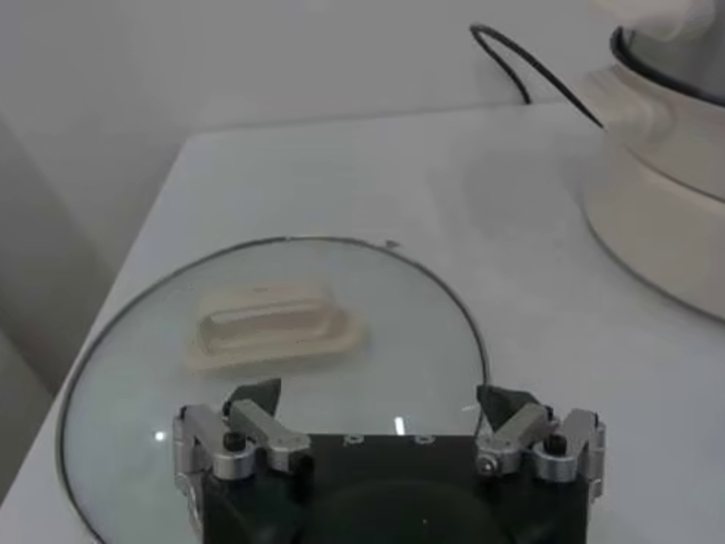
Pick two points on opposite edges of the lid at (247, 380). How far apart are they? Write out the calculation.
Physical size ≈ 28.2 cm
Edges: (58, 455), (457, 298)
Apparent size = √((457 - 58)² + (455 - 298)²) = 429 px
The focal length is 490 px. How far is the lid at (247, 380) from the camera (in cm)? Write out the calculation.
Depth = focal length × physical size / apparent size = 490 × 28.2 / 429 = 32.2 cm
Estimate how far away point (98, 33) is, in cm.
54.6
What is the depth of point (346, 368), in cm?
32.5
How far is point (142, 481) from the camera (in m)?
0.275
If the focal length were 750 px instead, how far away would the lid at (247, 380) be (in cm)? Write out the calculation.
Depth = focal length × physical size / apparent size = 750 × 28.2 / 429 = 49.3 cm
